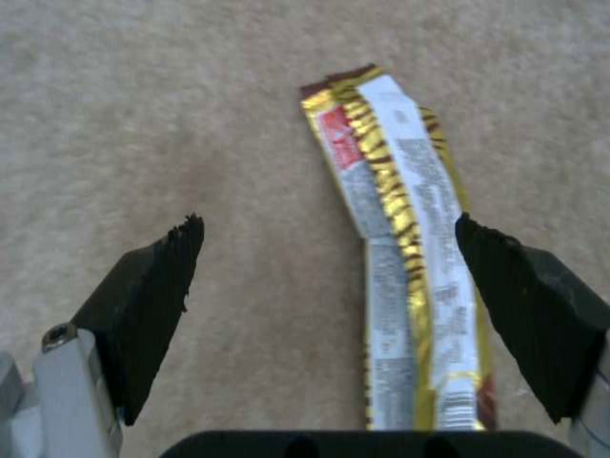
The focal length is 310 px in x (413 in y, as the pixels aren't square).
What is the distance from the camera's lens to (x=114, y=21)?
0.213 metres

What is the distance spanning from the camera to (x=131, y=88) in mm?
208

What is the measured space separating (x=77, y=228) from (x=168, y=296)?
148 mm

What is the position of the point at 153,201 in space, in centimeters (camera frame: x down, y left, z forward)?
(-1.4, 10.0, 20.1)

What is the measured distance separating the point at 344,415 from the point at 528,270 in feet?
0.435

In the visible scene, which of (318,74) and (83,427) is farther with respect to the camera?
(318,74)

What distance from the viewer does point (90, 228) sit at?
0.199 metres

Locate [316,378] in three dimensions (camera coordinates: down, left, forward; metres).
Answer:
(0.070, -0.007, 0.192)

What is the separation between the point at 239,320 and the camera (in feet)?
0.639

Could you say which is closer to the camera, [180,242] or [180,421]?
[180,242]

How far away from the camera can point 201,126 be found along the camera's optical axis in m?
0.206

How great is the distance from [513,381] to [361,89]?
0.167 metres

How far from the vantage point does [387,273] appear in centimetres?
18.0

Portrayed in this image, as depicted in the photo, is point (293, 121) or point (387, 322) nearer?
point (387, 322)

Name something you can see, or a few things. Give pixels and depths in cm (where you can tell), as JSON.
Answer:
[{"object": "gold-and-white snack wrapper", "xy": [401, 256]}, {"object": "carpet", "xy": [126, 95], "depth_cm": 20.8}]

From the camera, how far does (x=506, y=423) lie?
18.8 cm

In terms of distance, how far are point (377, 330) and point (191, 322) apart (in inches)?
4.51

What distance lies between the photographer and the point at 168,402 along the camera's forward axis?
0.622 feet
